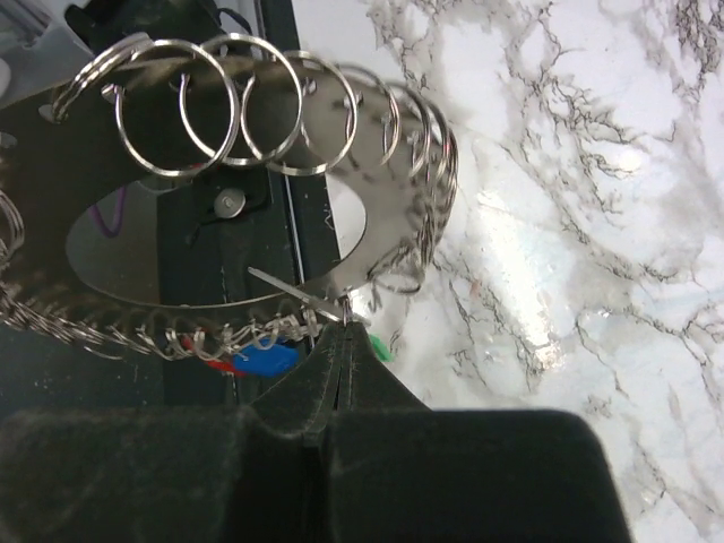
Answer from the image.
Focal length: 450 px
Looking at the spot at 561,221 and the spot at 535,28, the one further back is the spot at 535,28.
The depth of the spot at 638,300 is 28.1 centimetres.
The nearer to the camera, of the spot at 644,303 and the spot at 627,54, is the spot at 644,303.
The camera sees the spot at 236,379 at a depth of 33.7 centimetres.
